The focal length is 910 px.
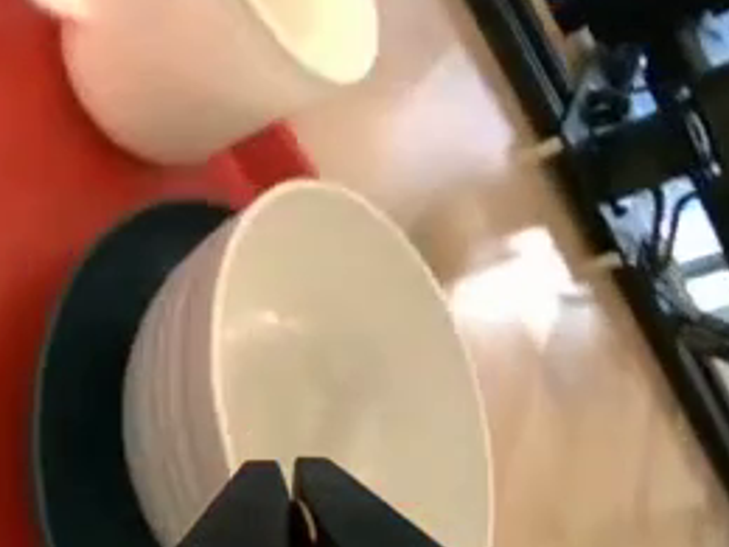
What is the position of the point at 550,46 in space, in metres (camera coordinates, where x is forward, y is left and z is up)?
(0.840, -0.151, 0.192)

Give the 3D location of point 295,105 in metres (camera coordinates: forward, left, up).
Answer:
(0.325, 0.026, 0.059)

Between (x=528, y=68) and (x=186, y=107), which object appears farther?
(x=528, y=68)

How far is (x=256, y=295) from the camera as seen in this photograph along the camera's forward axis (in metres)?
0.322

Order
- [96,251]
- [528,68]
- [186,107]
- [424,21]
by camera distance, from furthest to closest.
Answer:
[528,68] > [424,21] > [186,107] > [96,251]

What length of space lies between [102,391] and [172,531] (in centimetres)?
6.8

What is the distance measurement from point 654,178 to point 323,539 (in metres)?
0.735

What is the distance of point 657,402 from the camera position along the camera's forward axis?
824 millimetres

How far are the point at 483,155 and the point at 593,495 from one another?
248 millimetres

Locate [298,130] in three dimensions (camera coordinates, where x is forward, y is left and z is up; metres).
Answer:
(0.489, 0.037, 0.075)

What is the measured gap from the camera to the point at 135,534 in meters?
0.283

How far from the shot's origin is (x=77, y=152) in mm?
340

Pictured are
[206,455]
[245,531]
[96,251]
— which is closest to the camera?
[245,531]

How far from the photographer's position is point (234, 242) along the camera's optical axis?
25.4 cm

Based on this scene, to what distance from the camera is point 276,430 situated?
1.118 ft

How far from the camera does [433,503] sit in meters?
0.338

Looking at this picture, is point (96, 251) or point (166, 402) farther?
point (96, 251)

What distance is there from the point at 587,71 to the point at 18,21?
0.630 metres

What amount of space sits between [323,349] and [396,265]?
0.137ft

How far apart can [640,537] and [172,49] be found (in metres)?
0.536

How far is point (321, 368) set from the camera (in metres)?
0.350

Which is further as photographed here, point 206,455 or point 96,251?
point 96,251

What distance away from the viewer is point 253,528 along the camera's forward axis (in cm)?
8.1
